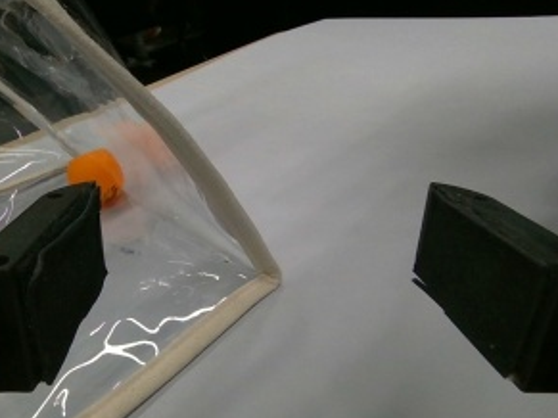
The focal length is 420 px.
Query: Which is at a greater distance from the camera, the surface at [328, 353] or the surface at [420, 75]?
Result: The surface at [420, 75]
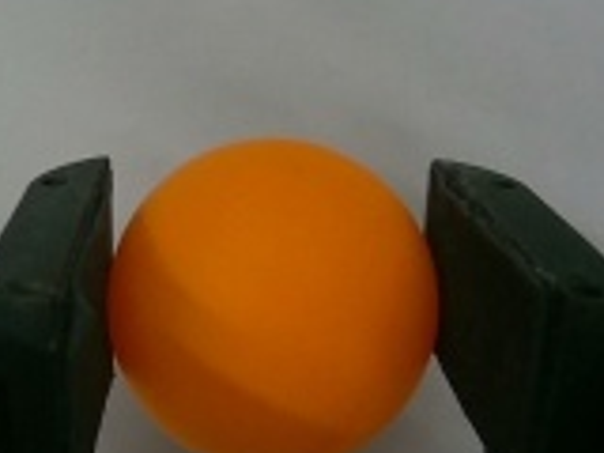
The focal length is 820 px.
Query: Which is at a greater distance from the camera, the surface at [201, 88] or the surface at [326, 281]?
Result: The surface at [201, 88]
